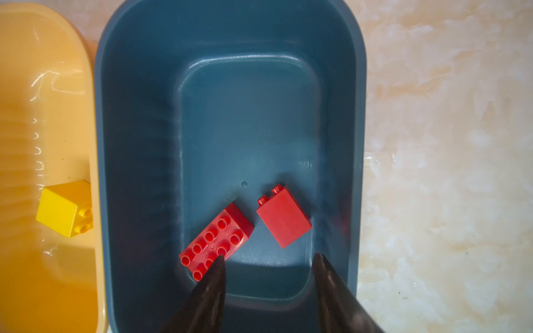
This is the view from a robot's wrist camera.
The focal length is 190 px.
<question>Toward which side of the frame must the yellow lego located at [63, 212] be moved to get to the red lego located at [228, 231]? Say left or right.</question>
<answer>Right.</answer>
<question>In the robot's view, is the red lego located at [228, 231] wider than 2.6 inches? Return a boolean.</question>
<answer>False</answer>
